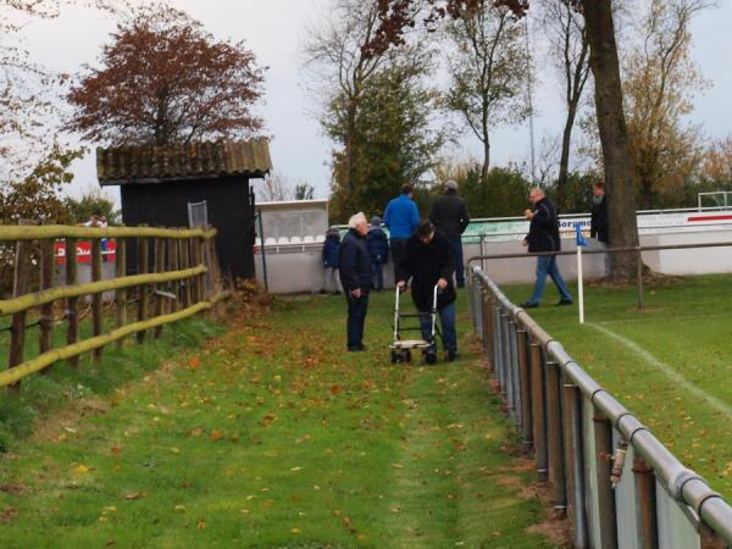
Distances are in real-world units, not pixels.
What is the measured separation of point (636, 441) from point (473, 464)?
18.8ft

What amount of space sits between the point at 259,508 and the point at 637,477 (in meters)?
4.21

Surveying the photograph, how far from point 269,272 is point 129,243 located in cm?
634

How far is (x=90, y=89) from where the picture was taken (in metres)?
57.9

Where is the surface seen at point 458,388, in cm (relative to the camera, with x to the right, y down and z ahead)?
(89, 110, 1564)

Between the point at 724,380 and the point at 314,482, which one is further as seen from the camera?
the point at 724,380

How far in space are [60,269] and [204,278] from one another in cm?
362

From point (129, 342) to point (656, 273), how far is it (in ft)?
45.6

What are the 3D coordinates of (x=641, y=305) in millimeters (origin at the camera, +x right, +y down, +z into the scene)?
(3903, 441, 23016)

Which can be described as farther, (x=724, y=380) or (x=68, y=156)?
(x=68, y=156)

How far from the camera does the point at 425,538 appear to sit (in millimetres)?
8688

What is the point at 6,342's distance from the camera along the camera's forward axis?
16984mm

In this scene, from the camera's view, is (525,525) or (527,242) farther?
(527,242)

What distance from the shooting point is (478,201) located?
61.3 m

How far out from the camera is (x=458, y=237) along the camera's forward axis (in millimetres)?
27859

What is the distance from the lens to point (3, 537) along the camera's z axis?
26.9 ft

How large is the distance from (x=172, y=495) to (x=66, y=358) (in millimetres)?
4158

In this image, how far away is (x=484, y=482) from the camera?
404 inches

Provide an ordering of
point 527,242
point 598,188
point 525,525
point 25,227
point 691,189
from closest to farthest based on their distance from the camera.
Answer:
point 525,525
point 25,227
point 527,242
point 598,188
point 691,189

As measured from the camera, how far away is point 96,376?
14.0 metres

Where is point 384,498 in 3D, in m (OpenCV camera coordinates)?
(0.12, 1.36, 9.88)

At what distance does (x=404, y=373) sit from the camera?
1725 centimetres

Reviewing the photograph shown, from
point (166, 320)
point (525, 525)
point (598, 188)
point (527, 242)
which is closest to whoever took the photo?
point (525, 525)
